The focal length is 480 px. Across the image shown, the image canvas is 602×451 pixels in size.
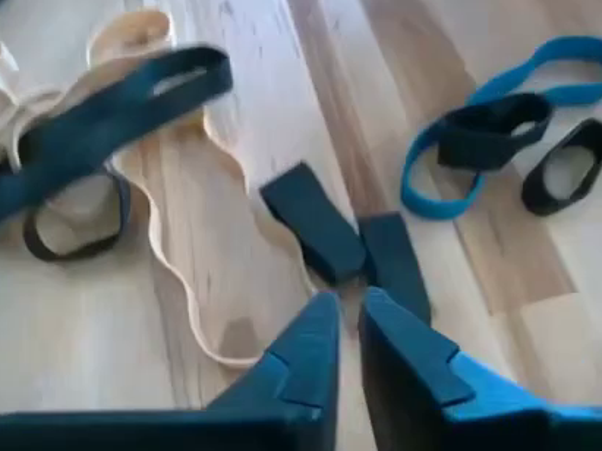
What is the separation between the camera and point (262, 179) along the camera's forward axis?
0.240m

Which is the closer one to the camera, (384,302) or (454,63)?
(384,302)

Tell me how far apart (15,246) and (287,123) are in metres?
0.147

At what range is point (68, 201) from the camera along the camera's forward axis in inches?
8.81

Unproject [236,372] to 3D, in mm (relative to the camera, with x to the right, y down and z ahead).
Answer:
(-27, 62, 199)

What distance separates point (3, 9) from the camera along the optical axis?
29.9cm

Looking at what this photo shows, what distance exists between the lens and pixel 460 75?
26.6 cm

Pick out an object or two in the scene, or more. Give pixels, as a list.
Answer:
- tan rubber band (191, 243)
- folded black rubber band (344, 236)

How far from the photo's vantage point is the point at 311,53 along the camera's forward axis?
276mm

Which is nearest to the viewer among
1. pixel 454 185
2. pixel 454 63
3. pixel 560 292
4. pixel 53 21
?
pixel 560 292

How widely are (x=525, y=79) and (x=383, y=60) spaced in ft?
0.261

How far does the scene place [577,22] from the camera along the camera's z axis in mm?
281

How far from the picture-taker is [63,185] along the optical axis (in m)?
0.218

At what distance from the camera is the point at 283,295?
213 mm

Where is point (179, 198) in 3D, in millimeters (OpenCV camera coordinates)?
(-60, -13, 236)

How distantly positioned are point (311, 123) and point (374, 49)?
0.065 m

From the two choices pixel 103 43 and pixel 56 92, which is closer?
pixel 56 92

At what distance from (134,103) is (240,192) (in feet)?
0.221
